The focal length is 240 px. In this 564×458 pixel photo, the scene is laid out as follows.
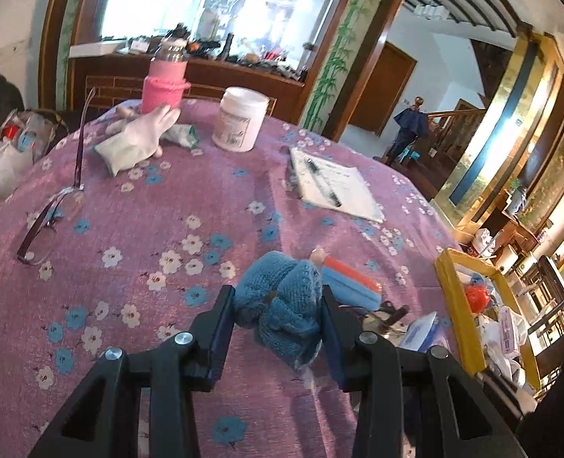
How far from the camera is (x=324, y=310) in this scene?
0.101 m

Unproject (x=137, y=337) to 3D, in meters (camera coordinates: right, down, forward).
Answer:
(-0.116, 0.089, 0.157)

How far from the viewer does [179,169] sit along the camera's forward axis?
1.109 ft

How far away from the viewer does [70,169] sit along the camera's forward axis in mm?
239

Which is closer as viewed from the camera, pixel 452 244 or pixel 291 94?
pixel 452 244

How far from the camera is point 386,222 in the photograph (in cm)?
44.1

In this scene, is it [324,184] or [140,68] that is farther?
[140,68]

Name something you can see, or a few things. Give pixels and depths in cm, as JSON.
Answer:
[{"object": "white jar", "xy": [240, 123], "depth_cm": 39.3}, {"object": "mask packet", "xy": [351, 280], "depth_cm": 26.4}, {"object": "pink bottle", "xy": [165, 84], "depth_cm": 32.5}, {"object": "purple flowered tablecloth", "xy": [157, 206], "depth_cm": 27.1}, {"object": "yellow-rimmed box", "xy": [454, 297], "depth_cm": 31.0}, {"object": "bunched blue knitted cloth", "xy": [284, 308], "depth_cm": 10.3}]

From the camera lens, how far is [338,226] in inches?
14.38

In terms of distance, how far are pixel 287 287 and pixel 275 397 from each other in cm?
12.3

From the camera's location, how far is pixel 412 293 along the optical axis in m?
0.314

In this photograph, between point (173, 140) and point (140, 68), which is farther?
point (140, 68)

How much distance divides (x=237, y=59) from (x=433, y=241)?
43.32 inches

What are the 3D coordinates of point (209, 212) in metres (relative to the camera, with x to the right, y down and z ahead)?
(-0.091, -0.021, 0.295)

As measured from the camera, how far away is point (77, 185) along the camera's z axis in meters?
0.223

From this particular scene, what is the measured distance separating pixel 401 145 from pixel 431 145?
2.376ft

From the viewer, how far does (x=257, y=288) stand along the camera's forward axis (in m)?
0.113

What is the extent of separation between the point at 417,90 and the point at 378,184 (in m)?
5.225
